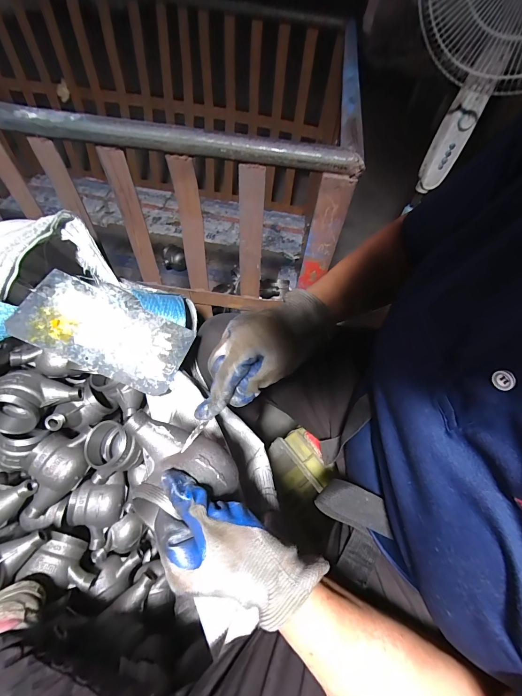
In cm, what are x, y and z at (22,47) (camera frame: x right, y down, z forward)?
(-98.3, -123.8, 124.3)

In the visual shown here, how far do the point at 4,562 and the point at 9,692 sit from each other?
0.640 ft

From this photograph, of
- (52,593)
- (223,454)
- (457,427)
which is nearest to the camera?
(457,427)

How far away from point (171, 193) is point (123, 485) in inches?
53.51

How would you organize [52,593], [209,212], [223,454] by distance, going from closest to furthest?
[223,454], [52,593], [209,212]

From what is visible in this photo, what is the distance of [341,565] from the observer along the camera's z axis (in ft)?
0.973

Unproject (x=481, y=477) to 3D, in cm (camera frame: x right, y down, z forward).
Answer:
(12.6, 7.3, 17.1)

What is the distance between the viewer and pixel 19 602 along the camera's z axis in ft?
1.267

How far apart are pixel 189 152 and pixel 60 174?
22.5 cm

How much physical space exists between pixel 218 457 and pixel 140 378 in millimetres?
204

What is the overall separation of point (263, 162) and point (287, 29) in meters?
0.968

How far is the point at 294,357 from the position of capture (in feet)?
0.947

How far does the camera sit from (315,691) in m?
0.217

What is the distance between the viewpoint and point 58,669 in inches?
12.02

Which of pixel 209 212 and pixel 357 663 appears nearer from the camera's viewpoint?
pixel 357 663

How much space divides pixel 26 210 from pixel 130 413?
40.0cm

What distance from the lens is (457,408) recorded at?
7.74 inches

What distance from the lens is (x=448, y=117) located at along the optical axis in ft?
2.452

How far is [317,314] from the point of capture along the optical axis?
0.291 m

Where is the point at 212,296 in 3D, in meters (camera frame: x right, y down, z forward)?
(-0.103, -0.109, 0.642)

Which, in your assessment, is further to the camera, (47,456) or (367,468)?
(47,456)

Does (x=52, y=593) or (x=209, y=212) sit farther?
(x=209, y=212)

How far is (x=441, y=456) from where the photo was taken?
193mm
